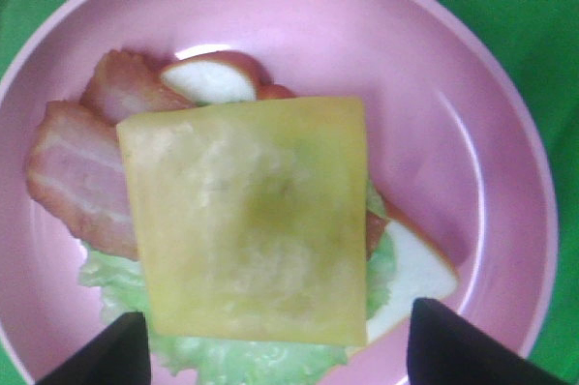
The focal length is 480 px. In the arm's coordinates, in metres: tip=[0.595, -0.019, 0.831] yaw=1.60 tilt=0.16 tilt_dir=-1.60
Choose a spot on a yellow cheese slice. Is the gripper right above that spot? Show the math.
Yellow cheese slice: at (245, 219)
Going straight down, the gripper lands at: (286, 264)
Gap right in the picture ≈ -0.014 m
Gap up in the picture ≈ 0.014 m
Picture right, in the arm's axes = (cos(yaw), sin(yaw)) = (cos(1.60), sin(1.60)) = (-0.029, 1.000)
Picture up, in the arm's axes = (-sin(yaw), cos(yaw)) = (-1.000, -0.029)
Move = gap right · picture right + gap up · picture up = -0.014 · (-0.029, 1.000) + 0.014 · (-1.000, -0.029) = (-0.014, -0.014) m
Target = tip + move = (0.595, -0.019) + (-0.014, -0.014) = (0.581, -0.033) m
Distance to move = √((-0.014)² + (-0.014)²) = 0.01980 m
Lined up (within 0.02 m)? 0.01980 < 0.02, so yes
